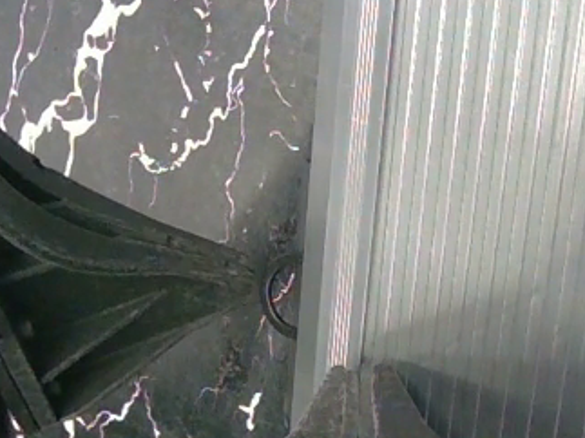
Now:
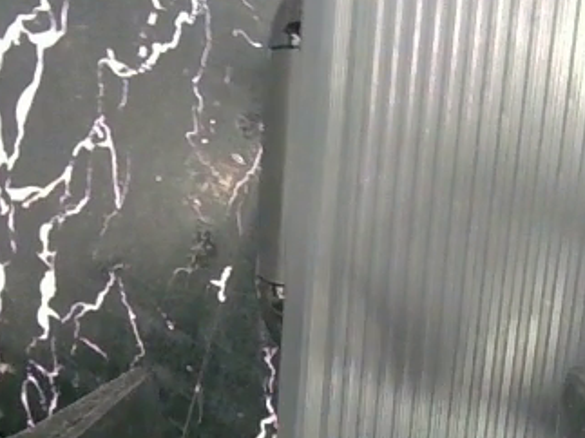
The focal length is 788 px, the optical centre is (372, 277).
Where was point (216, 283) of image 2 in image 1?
[244, 409]
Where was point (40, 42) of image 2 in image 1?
[72, 130]
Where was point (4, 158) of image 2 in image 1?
hidden
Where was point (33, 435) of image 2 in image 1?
on the gripper
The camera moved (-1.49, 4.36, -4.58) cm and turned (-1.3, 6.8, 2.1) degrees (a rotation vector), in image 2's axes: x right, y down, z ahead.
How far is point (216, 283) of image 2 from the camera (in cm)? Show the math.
Match in image 1: (244, 409)
Lens distortion: small
Corrected for the turn = (244, 409) rotated by (1.3, -6.8, -2.1) degrees = (151, 400)
Disparity in y = 400 - 283 = 117 px
Pixels from centre = 400 - 277 = 123 px
Depth = (focal length * move down - pixels from centre * move ahead) / disparity = (788 * 4.36 - 123 * (-4.58)) / 117 = (3435.68 - (-563.34)) / 117 = 3999.02 / 117 = 34.2 cm
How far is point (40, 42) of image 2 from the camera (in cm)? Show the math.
Match in image 1: (72, 130)
Lens distortion: small
Corrected for the turn = (72, 130) rotated by (1.3, -6.8, -2.1) degrees = (-48, 116)
Disparity in x = -48 - 40 = -88 px
Pixels from centre = -48 - 372 = -420 px
Depth = (focal length * move right - pixels from centre * move ahead) / disparity = (788 * (-1.49) - (-420) * (-4.58)) / (-88) = (-1174.12 - 1923.6) / (-88) = -3097.72 / (-88) = 35.2 cm
